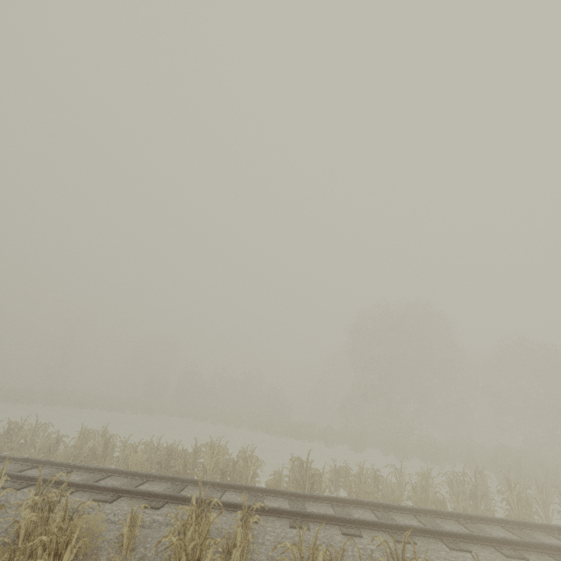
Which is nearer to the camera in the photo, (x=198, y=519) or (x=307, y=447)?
(x=198, y=519)

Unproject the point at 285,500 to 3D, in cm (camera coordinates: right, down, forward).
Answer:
(15, 662, 845)

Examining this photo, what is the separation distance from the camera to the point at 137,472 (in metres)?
8.81

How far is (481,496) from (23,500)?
15.3 meters

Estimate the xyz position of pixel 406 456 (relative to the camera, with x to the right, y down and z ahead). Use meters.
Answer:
(9.81, 13.71, 21.88)

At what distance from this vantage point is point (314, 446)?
25.9m

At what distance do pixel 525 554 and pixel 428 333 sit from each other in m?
27.1

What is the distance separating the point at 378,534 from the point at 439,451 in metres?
17.8

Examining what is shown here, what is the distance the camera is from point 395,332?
1192 inches

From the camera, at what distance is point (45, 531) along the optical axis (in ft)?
16.1

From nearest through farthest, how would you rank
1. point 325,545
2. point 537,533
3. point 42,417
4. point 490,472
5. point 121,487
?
point 325,545
point 121,487
point 537,533
point 490,472
point 42,417

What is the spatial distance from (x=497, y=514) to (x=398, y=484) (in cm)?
492

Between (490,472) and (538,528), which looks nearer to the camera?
(538,528)

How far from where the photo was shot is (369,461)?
21.3 metres

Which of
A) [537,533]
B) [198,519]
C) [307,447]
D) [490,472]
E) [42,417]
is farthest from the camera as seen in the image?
[42,417]

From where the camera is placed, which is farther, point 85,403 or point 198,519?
point 85,403

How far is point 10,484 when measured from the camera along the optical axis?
23.9ft
